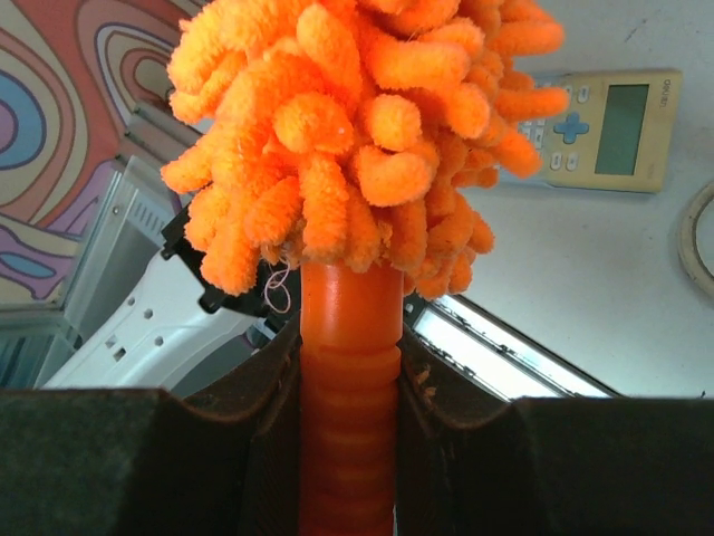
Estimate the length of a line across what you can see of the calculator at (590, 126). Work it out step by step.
Physical span ≈ 7.8 cm
Edge pixels: (587, 187), (594, 72)
Span in pixels = √((594 - 587)² + (187 - 72)²) = 115 px
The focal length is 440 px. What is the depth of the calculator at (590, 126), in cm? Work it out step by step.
Distance = focal length · physical span / span in pixels = 440 · 7.8 / 115 = 29.8 cm
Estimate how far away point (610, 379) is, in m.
0.30
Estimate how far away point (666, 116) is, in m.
0.28
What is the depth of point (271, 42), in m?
0.08
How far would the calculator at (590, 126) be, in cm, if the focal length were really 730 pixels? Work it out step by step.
Distance = focal length · physical span / span in pixels = 730 · 7.8 / 115 = 49.5 cm
